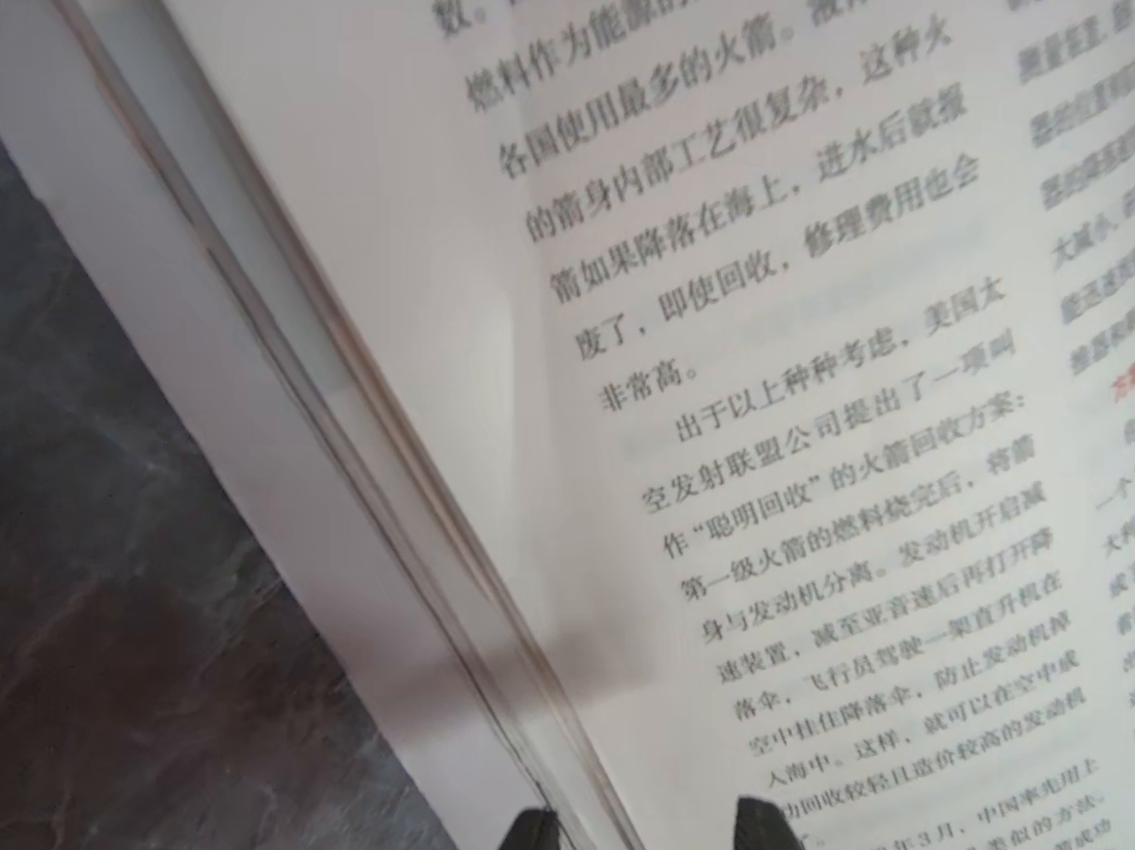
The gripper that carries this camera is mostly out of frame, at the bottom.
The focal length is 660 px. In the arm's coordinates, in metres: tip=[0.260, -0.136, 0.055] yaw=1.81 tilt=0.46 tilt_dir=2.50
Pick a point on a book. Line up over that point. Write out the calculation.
Book: pixel (879, 243)
Going straight down, the gripper lands at: (590, 717)
Offset right in the image ≈ 0.036 m
Offset up in the image ≈ 0.079 m
Image right, in the arm's axes = (cos(yaw), sin(yaw)) = (cos(1.81), sin(1.81)) = (-0.237, 0.972)
Image up, in the arm's axes = (-sin(yaw), cos(yaw)) = (-0.972, -0.237)
Move = offset right · image right + offset up · image up = 0.036 · (-0.237, 0.972) + 0.079 · (-0.972, -0.237) = (-0.085, 0.016) m
Goal = tip + move = (0.260, -0.136) + (-0.085, 0.016) = (0.175, -0.120) m
Length of the move = √((-0.085)² + 0.016²) = 0.086 m
Lined up to begin with (within 0.02 m)? 0.086 ≥ 0.02, so no
